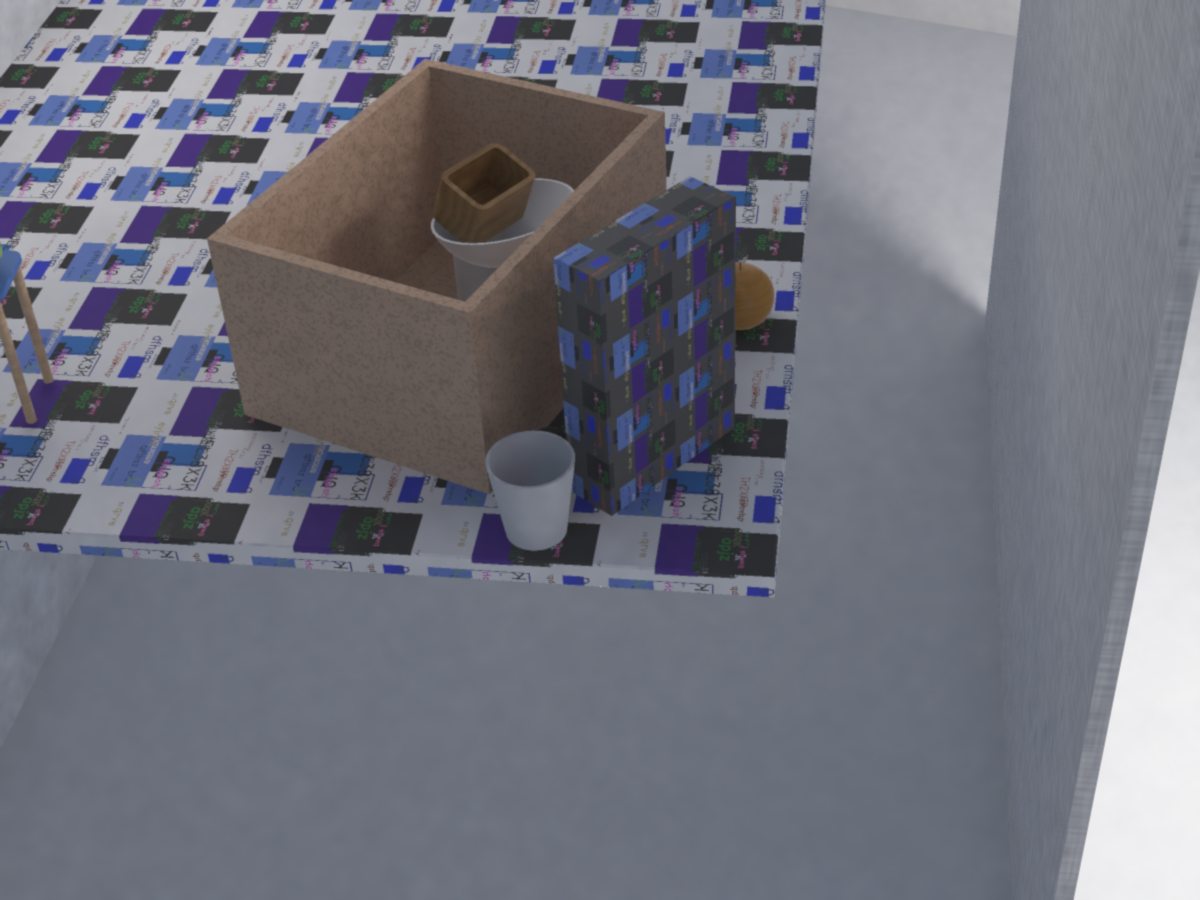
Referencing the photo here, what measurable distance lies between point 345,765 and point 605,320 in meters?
1.167

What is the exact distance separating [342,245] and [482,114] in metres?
0.221

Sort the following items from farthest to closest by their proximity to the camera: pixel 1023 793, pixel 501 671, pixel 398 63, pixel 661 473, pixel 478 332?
pixel 501 671 → pixel 398 63 → pixel 1023 793 → pixel 661 473 → pixel 478 332

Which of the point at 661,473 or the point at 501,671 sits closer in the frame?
the point at 661,473

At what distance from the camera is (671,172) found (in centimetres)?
226.0

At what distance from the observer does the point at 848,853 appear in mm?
2430

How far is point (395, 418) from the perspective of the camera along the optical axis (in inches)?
71.20

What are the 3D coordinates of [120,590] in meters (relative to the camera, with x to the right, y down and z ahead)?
(-0.756, 0.221, 2.882)

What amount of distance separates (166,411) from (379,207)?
32.6 cm

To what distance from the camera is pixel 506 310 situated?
68.18 inches

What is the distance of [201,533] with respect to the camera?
5.848 ft

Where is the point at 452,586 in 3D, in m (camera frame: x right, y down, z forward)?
(-0.230, 0.213, 2.856)

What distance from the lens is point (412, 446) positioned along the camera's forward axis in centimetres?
182.2

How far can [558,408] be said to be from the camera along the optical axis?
189.9 centimetres

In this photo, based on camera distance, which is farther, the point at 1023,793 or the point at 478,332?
the point at 1023,793

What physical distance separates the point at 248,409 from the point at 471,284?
0.910 ft

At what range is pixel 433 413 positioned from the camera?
1776mm
